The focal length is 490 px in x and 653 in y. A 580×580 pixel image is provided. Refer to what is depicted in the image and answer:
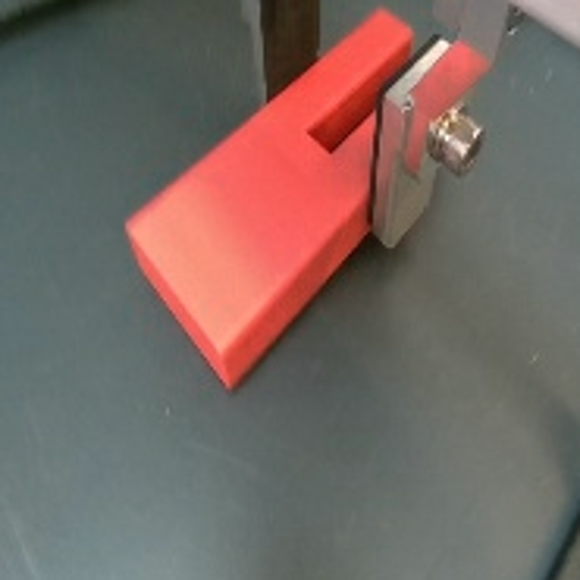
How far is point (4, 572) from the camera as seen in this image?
107 millimetres

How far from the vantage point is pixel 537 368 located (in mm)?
131

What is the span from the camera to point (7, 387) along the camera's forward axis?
4.86 inches

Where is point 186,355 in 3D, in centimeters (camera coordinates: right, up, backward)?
(-2.6, -1.3, -12.9)

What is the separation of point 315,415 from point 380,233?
0.040 m

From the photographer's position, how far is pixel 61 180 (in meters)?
0.152

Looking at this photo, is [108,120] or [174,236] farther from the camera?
[108,120]

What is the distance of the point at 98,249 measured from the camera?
0.142m

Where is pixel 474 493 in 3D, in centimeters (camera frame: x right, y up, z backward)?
(4.4, -3.6, -11.6)

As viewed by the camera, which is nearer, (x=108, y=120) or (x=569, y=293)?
(x=569, y=293)

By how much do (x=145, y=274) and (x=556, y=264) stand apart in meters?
0.123

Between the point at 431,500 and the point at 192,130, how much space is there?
112 mm

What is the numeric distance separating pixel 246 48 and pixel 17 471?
0.129 metres

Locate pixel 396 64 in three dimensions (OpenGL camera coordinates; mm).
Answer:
(35, 56, -155)

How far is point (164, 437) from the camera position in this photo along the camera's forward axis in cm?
12.0

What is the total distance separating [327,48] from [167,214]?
0.094 meters

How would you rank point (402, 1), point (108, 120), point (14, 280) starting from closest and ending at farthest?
point (14, 280)
point (108, 120)
point (402, 1)

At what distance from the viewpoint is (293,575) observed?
0.108 meters

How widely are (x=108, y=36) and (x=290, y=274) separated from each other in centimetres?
11.6

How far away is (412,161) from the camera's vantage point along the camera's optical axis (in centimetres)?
11.5

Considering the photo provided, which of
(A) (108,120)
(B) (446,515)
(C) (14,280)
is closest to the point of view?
(B) (446,515)

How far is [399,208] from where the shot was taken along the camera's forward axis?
127 mm

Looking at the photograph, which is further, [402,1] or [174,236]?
[402,1]
